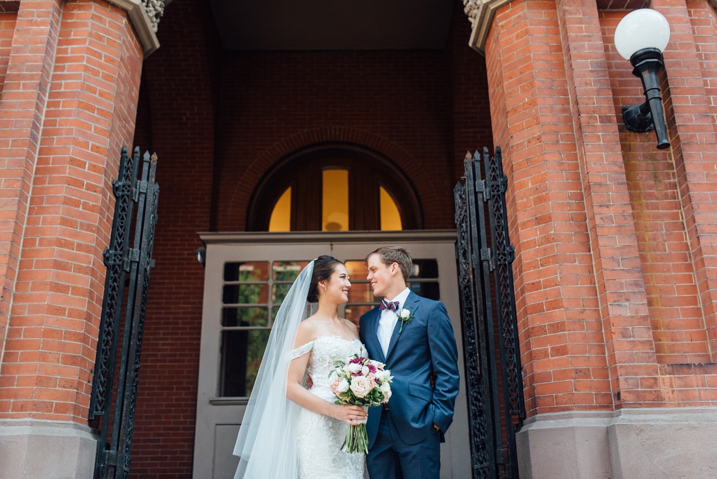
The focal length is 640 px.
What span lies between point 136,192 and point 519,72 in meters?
3.27

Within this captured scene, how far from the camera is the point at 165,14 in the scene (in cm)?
934

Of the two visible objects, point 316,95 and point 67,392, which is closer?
point 67,392

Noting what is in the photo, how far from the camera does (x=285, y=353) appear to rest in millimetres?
4313

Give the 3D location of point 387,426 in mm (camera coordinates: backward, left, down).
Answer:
(-3893, -177, 1146)

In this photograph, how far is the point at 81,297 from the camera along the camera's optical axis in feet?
15.0

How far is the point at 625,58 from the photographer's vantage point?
4.77m

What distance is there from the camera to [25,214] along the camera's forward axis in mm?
4698

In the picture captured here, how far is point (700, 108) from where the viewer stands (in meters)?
5.05

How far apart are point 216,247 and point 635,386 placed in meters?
5.12

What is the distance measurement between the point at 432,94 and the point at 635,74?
5.84 meters

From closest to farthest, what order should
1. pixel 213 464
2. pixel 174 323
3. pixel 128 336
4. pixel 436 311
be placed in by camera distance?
1. pixel 436 311
2. pixel 128 336
3. pixel 213 464
4. pixel 174 323

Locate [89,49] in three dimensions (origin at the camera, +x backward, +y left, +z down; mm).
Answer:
(-5178, 2193, -1548)

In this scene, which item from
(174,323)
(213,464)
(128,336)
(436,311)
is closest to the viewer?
(436,311)

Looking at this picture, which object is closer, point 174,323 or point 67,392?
point 67,392

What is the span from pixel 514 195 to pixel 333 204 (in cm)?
529

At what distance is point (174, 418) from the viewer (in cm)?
866

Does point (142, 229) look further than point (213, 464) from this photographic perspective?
No

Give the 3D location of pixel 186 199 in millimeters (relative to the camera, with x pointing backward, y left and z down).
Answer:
(-9632, 2605, -609)

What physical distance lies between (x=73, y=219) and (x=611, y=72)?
4.42 meters

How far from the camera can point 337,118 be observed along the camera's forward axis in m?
10.2

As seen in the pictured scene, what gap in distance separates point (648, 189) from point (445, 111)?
561 centimetres

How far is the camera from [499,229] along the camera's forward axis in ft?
16.5
